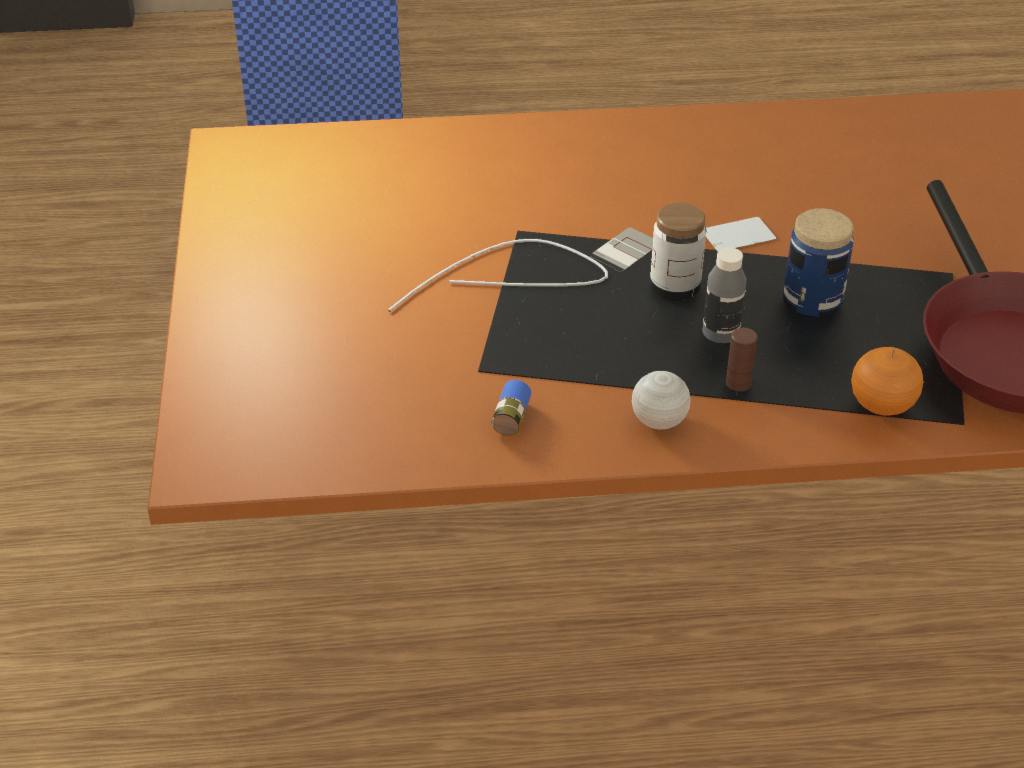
Depth to the cylinder near 741,359, please.
(1) 5.9 ft
(2) 10.5 ft
Answer:
1
Could you work out the distance between the cylinder near 741,359 and the battery near 511,407?
(1) 1.9 ft
(2) 0.9 ft
Answer:
2
How much further away from here is the surface at 717,611 than the jar near 678,251?
(1) 5.2 ft
(2) 2.6 ft
(3) 10.2 ft
(4) 20.1 ft
Answer:
2
How far apart are the ball near 661,400 and the surface at 659,287 in real space, point to point?
(1) 0.8 ft
(2) 1.7 ft
Answer:
1
Identify whichever of the battery near 511,407 and the surface at 709,490 lies farther from the camera.
(1) the battery near 511,407
(2) the surface at 709,490
Answer:
2
Order the surface at 659,287 and the surface at 282,96 by distance to the camera: which is closest?
(1) the surface at 659,287
(2) the surface at 282,96
Answer:
1
